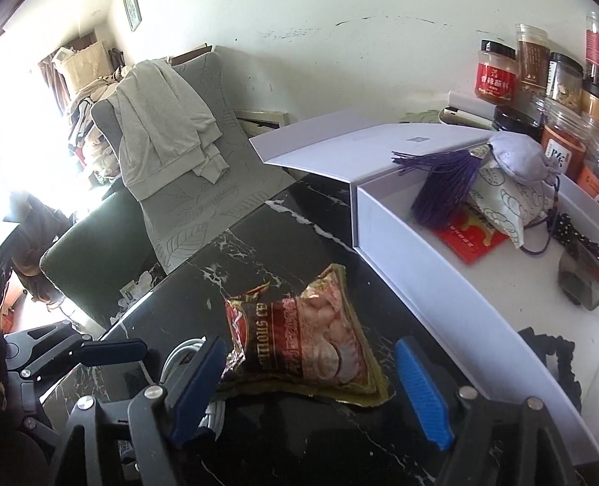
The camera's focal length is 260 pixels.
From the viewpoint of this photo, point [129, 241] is 32in away.
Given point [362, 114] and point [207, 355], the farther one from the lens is point [362, 114].
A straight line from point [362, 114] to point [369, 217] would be 13in long.
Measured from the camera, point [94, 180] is 55in away.
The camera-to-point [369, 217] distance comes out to 7in.
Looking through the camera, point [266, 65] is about 27in away.
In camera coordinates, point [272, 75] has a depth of 27in.
